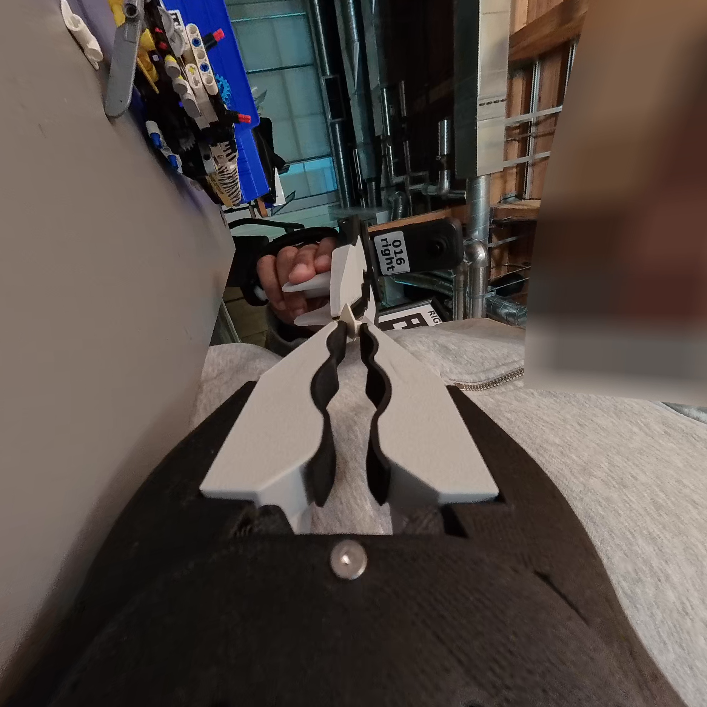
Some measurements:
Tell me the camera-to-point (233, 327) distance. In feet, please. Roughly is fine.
15ft
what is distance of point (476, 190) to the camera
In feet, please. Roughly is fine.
9ft
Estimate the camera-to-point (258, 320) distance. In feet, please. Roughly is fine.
15ft
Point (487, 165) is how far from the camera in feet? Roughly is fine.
8ft
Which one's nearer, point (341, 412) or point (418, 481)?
point (418, 481)
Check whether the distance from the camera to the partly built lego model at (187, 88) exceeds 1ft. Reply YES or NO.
NO
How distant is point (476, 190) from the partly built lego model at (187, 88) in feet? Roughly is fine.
10ft
